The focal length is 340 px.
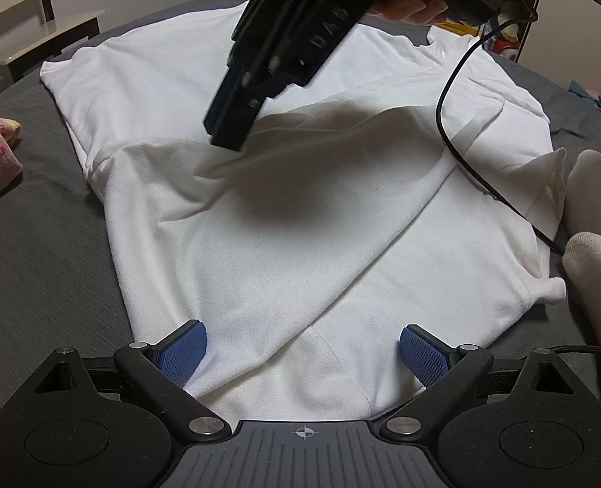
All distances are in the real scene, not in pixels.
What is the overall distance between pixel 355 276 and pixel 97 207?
0.16 m

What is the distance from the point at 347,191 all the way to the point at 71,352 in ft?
0.55

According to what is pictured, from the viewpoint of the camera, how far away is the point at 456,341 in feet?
0.48

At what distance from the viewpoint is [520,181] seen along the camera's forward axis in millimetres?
226

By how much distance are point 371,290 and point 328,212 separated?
5.2 centimetres

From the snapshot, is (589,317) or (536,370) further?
(589,317)

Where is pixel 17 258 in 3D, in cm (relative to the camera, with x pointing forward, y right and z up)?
(15.9, -18.1, -0.9)

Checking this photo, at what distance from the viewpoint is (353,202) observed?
0.20 metres

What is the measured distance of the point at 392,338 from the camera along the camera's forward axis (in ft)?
0.48

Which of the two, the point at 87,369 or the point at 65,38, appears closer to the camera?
the point at 87,369

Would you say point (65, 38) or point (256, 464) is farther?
point (65, 38)

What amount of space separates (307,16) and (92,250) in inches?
6.47

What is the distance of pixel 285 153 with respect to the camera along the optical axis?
0.21 metres

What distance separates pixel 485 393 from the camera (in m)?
0.08

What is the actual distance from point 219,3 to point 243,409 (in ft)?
2.15

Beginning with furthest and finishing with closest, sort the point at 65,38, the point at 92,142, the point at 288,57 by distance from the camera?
the point at 65,38
the point at 92,142
the point at 288,57

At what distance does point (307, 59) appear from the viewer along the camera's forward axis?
0.408 feet

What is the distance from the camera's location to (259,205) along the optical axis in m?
0.19

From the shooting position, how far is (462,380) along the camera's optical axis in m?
0.07

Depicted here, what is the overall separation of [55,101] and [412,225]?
1.201 ft

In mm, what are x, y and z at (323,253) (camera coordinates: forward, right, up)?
(173, 12, -5)

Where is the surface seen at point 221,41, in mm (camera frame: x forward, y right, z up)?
(351, -98, 249)

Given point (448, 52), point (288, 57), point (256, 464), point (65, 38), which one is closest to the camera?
point (256, 464)
